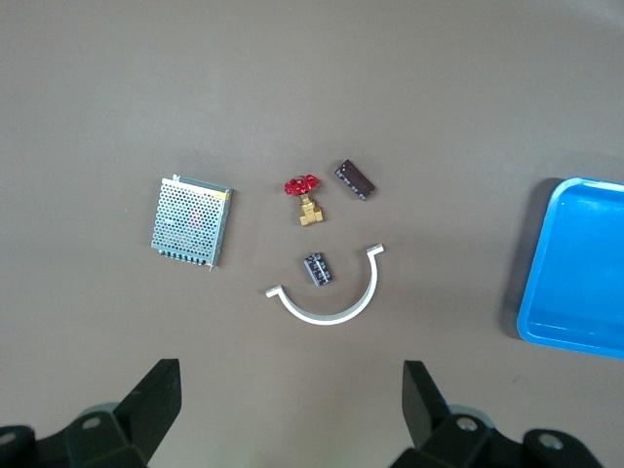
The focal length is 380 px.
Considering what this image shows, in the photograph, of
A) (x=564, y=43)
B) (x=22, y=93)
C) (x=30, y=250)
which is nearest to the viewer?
(x=564, y=43)

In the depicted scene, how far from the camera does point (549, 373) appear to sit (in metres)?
0.630

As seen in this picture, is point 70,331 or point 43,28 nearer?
point 43,28

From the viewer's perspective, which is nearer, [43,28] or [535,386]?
[43,28]

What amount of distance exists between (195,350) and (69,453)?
1.912 feet

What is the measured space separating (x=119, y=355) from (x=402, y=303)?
492mm

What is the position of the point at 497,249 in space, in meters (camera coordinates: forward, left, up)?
(0.600, -0.291, -0.018)

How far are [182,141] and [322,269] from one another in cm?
29.6

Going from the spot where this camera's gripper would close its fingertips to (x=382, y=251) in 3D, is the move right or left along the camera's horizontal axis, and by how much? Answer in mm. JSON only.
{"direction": "right", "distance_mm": 119}

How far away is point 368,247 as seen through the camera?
60.7 cm

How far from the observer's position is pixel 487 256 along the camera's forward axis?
1.978ft

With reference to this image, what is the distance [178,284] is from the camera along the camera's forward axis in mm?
627

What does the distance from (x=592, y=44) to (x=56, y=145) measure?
83.3 cm

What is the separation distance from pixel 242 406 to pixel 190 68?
562mm

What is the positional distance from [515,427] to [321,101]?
63.5cm

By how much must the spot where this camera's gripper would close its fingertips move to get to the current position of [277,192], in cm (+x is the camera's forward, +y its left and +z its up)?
(43.4, 4.9, 13.4)

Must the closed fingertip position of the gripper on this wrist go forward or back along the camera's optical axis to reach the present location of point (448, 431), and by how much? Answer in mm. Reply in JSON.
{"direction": "back", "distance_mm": 62}

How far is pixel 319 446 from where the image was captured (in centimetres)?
66.3

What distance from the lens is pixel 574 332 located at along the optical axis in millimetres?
609

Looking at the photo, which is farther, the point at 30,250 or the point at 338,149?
the point at 30,250

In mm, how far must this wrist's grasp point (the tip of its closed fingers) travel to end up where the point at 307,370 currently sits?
505

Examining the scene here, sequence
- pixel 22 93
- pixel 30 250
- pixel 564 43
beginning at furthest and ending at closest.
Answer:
pixel 30 250
pixel 22 93
pixel 564 43

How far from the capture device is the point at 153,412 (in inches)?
5.00

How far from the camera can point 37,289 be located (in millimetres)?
636

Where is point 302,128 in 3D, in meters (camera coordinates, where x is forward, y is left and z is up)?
(0.582, 0.019, 0.169)

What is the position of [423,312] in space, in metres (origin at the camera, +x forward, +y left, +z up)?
(0.620, -0.178, -0.122)

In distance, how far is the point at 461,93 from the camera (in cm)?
56.6
